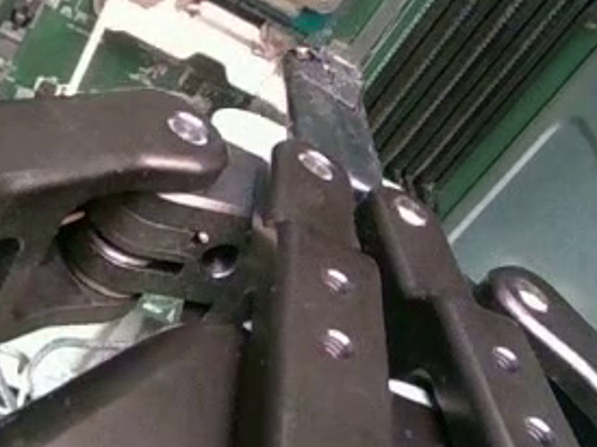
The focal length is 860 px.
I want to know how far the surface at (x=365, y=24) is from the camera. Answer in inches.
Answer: 8.9 in
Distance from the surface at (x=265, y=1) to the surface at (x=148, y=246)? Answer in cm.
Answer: 12.2 cm
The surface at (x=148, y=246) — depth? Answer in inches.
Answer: 4.3 in
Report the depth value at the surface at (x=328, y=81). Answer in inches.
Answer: 6.4 in
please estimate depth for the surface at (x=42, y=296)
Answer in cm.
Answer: 10.5 cm
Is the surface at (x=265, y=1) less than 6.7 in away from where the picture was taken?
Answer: no
